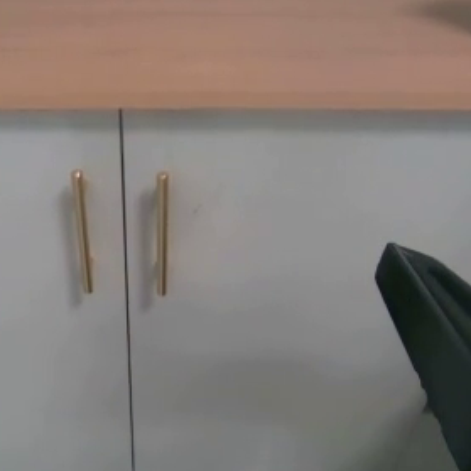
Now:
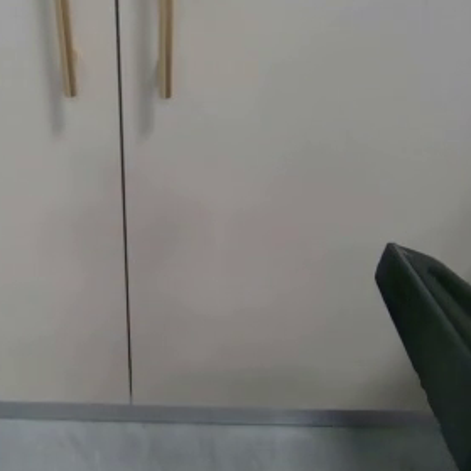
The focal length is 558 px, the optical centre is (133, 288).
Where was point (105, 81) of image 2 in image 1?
[115, 276]
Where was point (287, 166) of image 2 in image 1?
[260, 331]
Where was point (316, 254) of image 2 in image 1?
[286, 388]
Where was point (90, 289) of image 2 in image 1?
[100, 407]
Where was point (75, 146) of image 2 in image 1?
[90, 315]
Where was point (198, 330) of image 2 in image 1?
[189, 436]
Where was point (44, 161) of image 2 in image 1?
[65, 323]
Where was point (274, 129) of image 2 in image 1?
[249, 308]
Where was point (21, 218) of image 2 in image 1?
[45, 360]
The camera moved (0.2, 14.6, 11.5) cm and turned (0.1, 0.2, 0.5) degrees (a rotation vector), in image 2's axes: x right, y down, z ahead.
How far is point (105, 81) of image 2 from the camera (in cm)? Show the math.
Match in image 1: (115, 276)
Lens distortion: small
Corrected for the turn = (115, 276) rotated by (-0.1, -0.2, -0.5) degrees = (113, 277)
Disparity in y = 277 - 81 = 196 px
Pixels from centre = 277 - 288 = -11 px
Depth = (focal length × move down - pixels from centre × move ahead) / disparity = (558 × 14.6 - (-11) × 11.5) / 196 = (8146.8 - (-126.5)) / 196 = 8273.3 / 196 = 42.2 cm
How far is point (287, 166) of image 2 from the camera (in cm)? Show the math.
Match in image 1: (260, 331)
Lens distortion: small
Corrected for the turn = (260, 331) rotated by (-0.1, -0.2, -0.5) degrees = (258, 331)
Disparity in y = 331 - 166 = 165 px
Pixels from centre = 331 - 288 = 43 px
Depth = (focal length × move down - pixels from centre × move ahead) / disparity = (558 × 14.6 - 43 × 11.5) / 165 = (8146.8 - 494.5) / 165 = 7652.3 / 165 = 46.4 cm
